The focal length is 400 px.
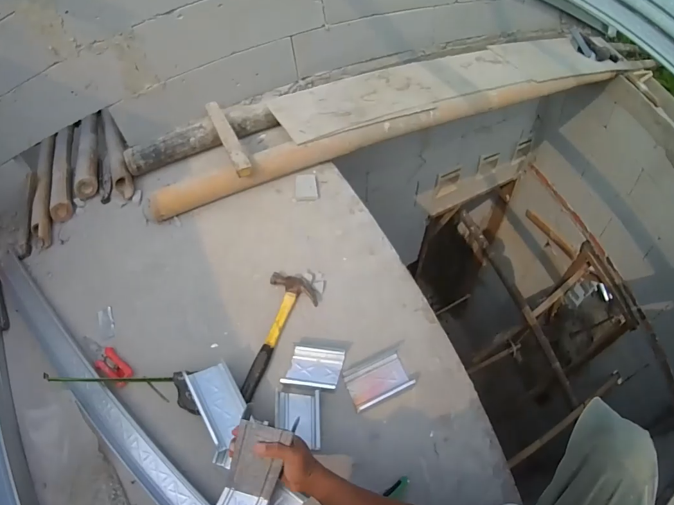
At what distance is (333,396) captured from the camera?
0.664 m

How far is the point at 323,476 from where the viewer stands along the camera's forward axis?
471mm

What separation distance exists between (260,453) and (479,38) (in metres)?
1.743

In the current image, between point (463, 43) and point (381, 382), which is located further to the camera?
point (463, 43)

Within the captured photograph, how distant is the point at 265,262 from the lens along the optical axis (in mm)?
814

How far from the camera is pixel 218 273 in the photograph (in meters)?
0.800

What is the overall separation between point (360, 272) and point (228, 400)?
0.359m

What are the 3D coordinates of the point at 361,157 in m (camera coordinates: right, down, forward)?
(0.119, -0.398, 1.647)

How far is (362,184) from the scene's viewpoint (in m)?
1.756

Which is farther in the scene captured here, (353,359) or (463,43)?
(463,43)

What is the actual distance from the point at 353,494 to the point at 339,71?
121.0 centimetres

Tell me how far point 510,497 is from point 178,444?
1.999ft

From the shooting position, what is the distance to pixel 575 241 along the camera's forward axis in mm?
2075

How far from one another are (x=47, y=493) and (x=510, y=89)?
5.231ft

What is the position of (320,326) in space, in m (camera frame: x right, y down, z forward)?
(-0.029, 0.139, 0.739)

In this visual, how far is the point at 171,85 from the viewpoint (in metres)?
0.990

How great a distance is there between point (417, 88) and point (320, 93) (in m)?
0.287

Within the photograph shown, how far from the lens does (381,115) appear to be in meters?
0.976

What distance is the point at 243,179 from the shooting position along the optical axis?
0.904m

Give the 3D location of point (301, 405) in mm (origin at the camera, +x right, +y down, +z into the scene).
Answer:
(-52, 261, 643)
